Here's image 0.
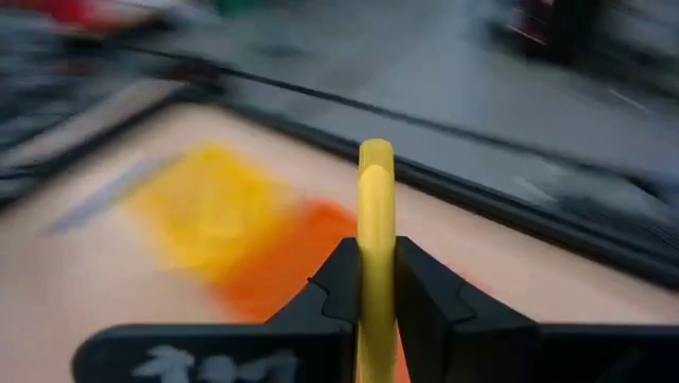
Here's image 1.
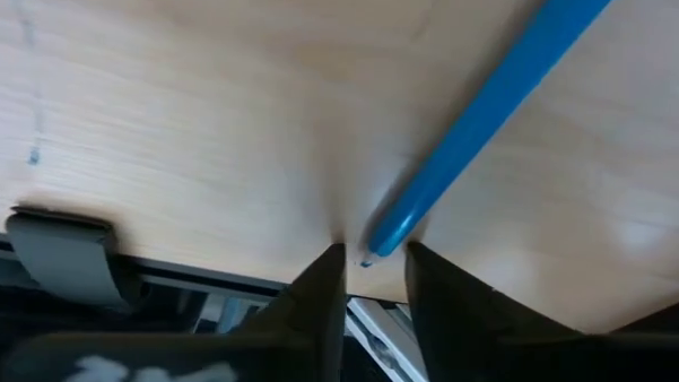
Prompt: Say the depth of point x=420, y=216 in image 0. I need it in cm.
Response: 33.5

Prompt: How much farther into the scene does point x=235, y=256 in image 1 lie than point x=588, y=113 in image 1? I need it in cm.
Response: 4.5

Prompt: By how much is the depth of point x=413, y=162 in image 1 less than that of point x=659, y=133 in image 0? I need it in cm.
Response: 135.5

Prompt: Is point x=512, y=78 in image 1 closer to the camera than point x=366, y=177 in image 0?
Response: yes

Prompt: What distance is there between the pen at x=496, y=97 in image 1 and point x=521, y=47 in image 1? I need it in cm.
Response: 1.0

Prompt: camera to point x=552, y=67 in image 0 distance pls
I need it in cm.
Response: 197.7

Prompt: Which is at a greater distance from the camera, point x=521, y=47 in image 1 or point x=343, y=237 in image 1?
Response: point x=343, y=237 in image 1

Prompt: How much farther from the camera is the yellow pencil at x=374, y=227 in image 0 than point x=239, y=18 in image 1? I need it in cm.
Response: 3.1

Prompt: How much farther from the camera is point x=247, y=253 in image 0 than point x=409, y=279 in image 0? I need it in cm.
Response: 23.0

